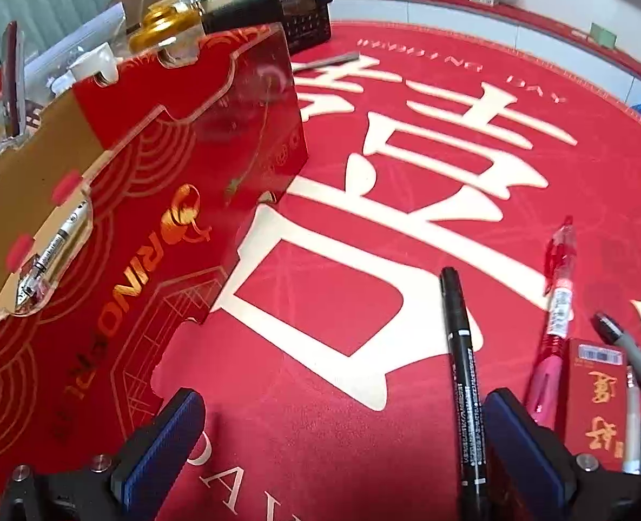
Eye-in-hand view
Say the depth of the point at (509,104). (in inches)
about 9.0 in
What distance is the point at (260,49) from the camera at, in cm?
about 12.7 cm
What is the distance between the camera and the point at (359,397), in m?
about 0.118 m
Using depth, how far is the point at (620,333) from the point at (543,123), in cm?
about 19.0 cm
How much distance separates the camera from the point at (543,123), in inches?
about 8.3 in
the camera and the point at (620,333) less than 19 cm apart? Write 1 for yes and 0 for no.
1
